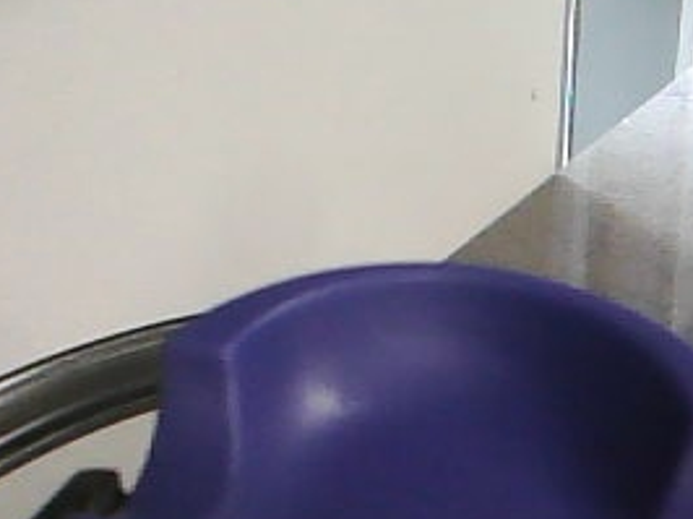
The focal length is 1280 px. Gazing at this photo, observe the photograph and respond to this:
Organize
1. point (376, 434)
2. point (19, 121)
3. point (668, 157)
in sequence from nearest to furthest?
point (376, 434) → point (19, 121) → point (668, 157)

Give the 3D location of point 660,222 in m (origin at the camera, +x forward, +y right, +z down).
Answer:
(0.758, 0.188, -0.022)

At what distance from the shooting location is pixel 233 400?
0.12m

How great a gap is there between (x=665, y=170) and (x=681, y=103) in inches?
4.70

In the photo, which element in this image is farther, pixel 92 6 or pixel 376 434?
pixel 92 6

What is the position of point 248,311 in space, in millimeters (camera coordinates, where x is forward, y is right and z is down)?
(123, -9, 5)

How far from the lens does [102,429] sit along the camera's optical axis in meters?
0.18

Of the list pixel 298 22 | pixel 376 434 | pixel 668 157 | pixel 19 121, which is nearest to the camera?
pixel 376 434

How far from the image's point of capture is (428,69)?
2.183 feet

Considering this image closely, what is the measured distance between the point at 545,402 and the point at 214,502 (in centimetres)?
3.3

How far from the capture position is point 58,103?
1.514 feet

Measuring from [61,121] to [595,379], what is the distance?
370 mm

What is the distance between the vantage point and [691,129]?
0.88m

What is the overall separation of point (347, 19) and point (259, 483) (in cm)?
49.6

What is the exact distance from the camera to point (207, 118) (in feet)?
1.74

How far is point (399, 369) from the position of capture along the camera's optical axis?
12.5 cm

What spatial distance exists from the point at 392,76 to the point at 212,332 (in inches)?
20.80

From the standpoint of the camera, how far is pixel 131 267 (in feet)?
1.69

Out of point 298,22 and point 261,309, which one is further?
point 298,22

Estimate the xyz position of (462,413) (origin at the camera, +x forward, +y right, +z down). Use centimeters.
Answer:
(12.3, 1.1, 1.5)

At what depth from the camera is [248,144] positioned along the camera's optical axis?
55.6 cm
